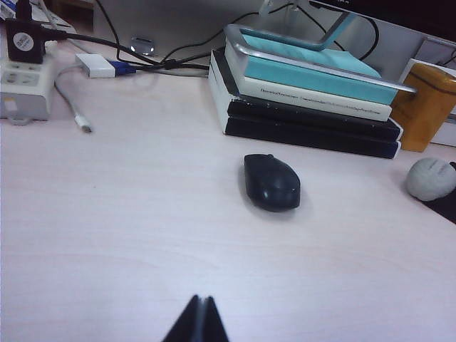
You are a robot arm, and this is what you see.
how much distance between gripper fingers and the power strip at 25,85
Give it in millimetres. 364 mm
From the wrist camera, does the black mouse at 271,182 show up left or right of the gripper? Right
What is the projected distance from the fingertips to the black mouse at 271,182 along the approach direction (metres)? 0.23 m
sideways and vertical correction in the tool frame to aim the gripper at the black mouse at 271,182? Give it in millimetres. Right by 46 mm and down by 93 mm
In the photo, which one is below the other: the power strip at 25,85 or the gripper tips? The gripper tips
